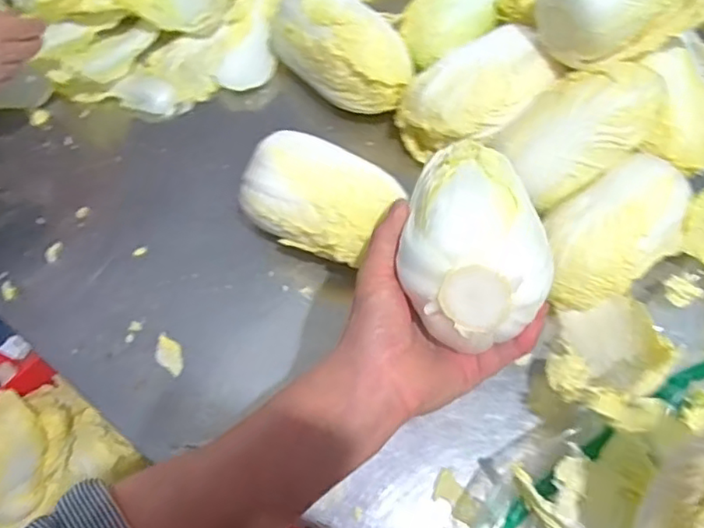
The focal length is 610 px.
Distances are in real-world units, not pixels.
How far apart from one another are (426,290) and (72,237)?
464 mm

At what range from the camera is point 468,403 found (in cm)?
56.3

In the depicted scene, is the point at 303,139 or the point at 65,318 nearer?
the point at 303,139

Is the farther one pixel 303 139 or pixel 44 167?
pixel 44 167

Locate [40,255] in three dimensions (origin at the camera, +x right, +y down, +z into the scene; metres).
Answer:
(-0.321, -0.010, 0.656)

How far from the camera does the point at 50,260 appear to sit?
25.65 inches

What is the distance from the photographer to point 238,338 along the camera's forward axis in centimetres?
60.3

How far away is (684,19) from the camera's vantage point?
1.874 ft

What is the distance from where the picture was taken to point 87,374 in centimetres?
59.9

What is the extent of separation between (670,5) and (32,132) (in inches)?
27.15

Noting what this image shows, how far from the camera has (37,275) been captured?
648mm

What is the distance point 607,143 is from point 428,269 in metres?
0.306

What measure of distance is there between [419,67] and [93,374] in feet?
1.490

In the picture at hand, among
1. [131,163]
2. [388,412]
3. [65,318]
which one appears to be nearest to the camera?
[388,412]

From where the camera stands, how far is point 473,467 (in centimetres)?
53.5

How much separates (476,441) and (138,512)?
1.043 feet

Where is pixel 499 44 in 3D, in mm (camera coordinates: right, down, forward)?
(153, -228, 620)

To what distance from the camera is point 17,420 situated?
1085 mm

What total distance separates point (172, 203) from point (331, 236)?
0.207 metres

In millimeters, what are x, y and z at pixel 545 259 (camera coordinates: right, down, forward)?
(106, -2, 332)

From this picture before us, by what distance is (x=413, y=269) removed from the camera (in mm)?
340

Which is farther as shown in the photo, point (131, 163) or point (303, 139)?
point (131, 163)

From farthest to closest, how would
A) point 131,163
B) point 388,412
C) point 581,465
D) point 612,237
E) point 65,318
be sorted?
point 131,163 > point 65,318 > point 612,237 > point 581,465 > point 388,412
